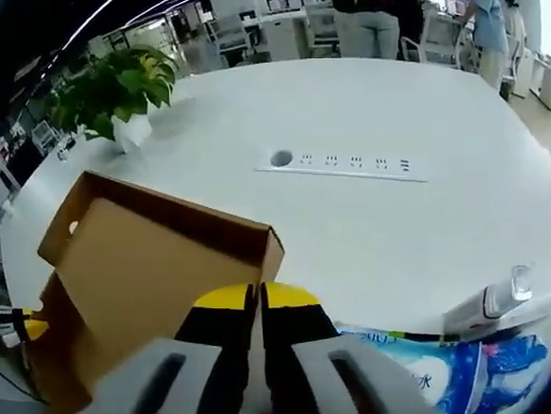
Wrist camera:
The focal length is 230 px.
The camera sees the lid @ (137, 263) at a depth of 18 centimetres.
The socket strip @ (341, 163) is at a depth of 35 centimetres.
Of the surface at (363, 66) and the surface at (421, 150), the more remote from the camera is the surface at (363, 66).
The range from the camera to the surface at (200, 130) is 51 centimetres.
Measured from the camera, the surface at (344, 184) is 32 centimetres away.
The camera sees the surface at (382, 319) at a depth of 20 centimetres.
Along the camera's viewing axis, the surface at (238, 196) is 35 centimetres out.
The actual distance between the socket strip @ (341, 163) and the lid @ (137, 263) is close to 32 centimetres.
